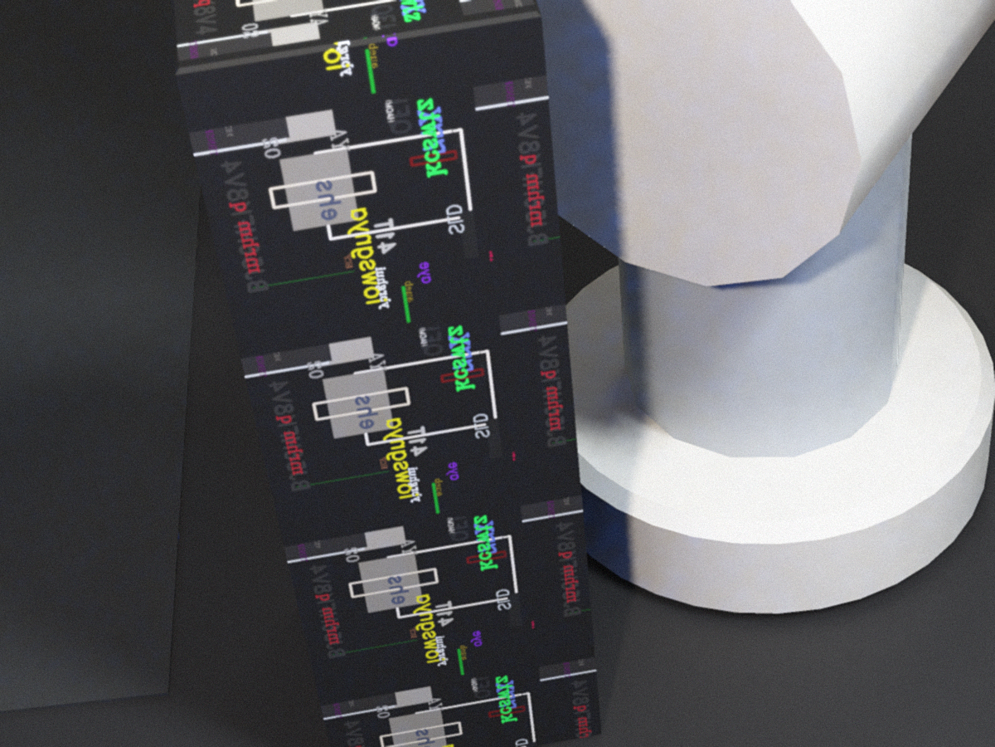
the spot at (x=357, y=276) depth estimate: 0.410 m
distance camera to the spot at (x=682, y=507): 0.528 m
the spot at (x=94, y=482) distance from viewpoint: 0.603 m
